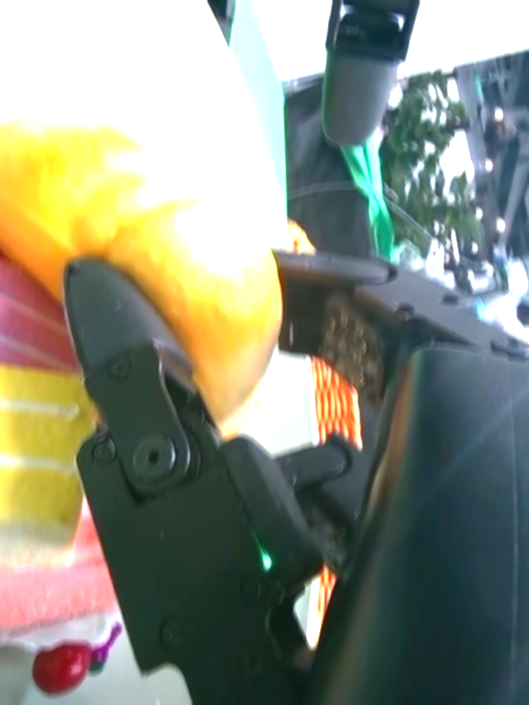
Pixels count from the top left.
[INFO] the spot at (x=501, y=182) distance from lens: 193.7 inches
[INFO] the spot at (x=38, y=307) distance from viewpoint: 4.6 inches
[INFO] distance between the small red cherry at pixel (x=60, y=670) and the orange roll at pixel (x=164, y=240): 4.4 inches
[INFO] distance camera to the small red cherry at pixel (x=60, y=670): 5.1 inches
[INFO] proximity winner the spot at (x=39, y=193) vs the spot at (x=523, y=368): The spot at (x=523, y=368)
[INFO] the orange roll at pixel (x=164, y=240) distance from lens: 4.0 inches
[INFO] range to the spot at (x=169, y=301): 4.0 inches
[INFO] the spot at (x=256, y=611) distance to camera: 2.7 inches
